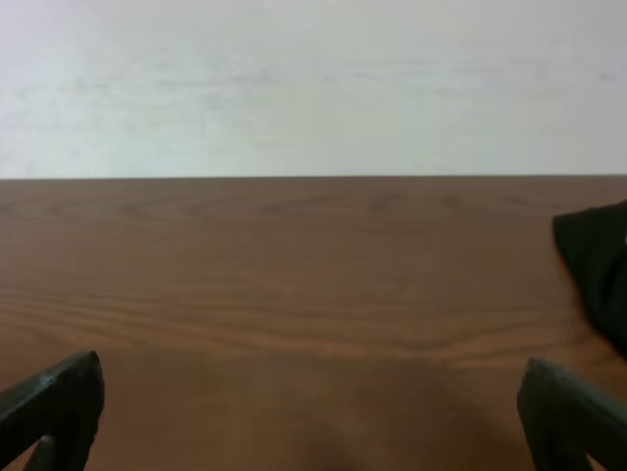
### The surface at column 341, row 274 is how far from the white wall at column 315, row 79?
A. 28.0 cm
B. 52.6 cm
A

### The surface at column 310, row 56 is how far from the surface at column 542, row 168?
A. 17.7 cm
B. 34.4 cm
B

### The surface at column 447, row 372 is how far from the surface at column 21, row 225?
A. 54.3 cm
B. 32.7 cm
A

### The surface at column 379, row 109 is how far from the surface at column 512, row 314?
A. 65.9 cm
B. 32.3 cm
B

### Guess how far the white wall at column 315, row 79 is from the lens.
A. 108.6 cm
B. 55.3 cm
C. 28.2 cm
B

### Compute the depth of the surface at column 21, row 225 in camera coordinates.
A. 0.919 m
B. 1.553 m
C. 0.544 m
C

